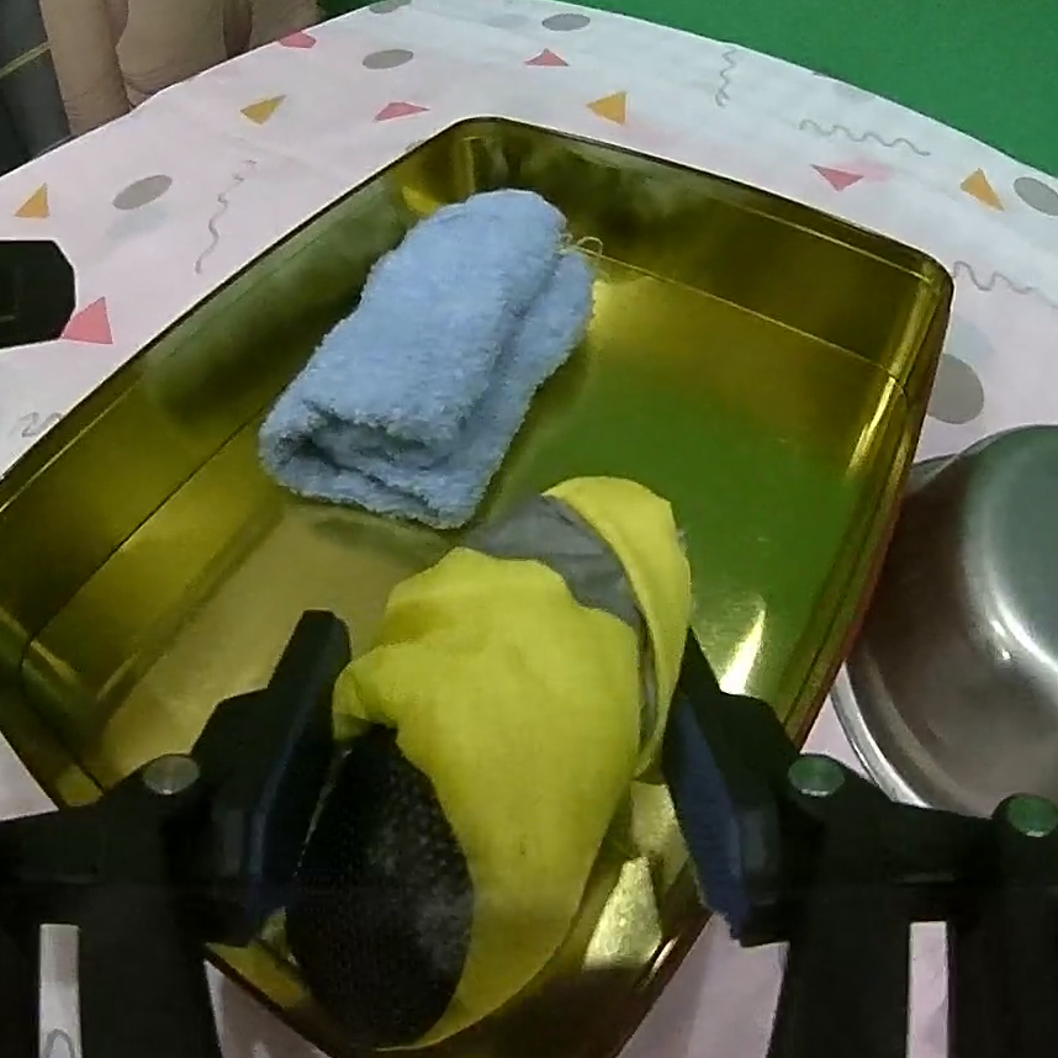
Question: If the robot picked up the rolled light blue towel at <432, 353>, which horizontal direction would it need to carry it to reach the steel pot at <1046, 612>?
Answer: right

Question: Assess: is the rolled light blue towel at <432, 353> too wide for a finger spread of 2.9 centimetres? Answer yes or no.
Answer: yes

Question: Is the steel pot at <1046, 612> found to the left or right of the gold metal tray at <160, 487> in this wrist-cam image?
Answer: right

